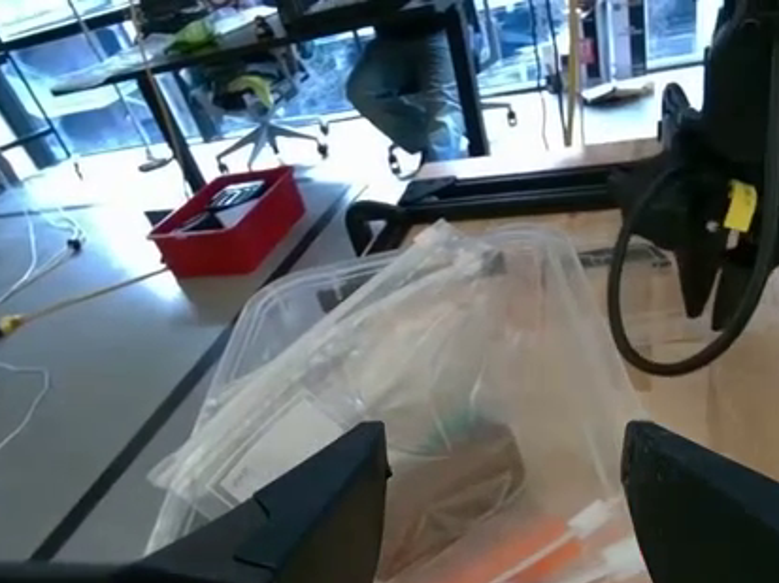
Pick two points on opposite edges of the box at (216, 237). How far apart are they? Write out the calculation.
Physical span ≈ 69.1 cm
Endpoints: (174, 272), (293, 176)
Span in pixels = √((293 − 174)² + (272 − 176)²) = 153 px
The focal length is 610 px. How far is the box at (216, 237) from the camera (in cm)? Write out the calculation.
Depth = focal length × physical span / span in pixels = 610 × 69.1 / 153 = 275.5 cm
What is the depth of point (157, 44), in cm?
241.6
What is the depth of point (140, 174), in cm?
395.9
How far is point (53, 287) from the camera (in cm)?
292.6
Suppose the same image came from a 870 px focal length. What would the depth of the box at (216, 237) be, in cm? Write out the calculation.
Depth = focal length × physical span / span in pixels = 870 × 69.1 / 153 = 392.9 cm
